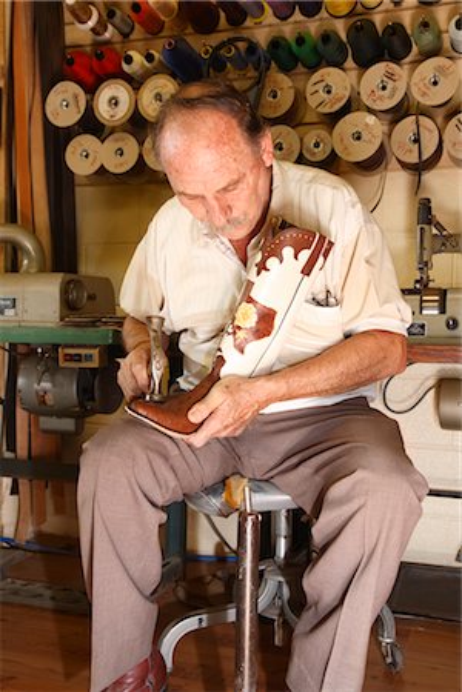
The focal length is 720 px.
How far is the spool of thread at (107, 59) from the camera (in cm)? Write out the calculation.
Edge pixels: (107, 44), (107, 78)
Real size ~ 11.0 cm
Size in the image = 78 - 44 = 34 px
Distance = focal length * real size / size in the image = 720 * 11.0 / 34 = 232.9 cm
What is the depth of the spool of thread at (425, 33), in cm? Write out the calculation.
Edge pixels: (427, 14), (427, 58)
Real size ~ 12.6 cm
Size in the image = 58 - 14 = 44 px
Distance = focal length * real size / size in the image = 720 * 12.6 / 44 = 206.2 cm
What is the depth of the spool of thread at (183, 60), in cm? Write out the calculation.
Edge pixels: (167, 41), (201, 79)
Real size ~ 16.0 cm
Size in the image = sqrt((201 - 167)**2 + (79 - 41)**2) = 51 px
Distance = focal length * real size / size in the image = 720 * 16.0 / 51 = 225.9 cm
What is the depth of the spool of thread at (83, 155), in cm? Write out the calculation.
Edge pixels: (83, 133), (83, 176)
Real size ~ 14.3 cm
Size in the image = 176 - 133 = 43 px
Distance = focal length * real size / size in the image = 720 * 14.3 / 43 = 239.4 cm
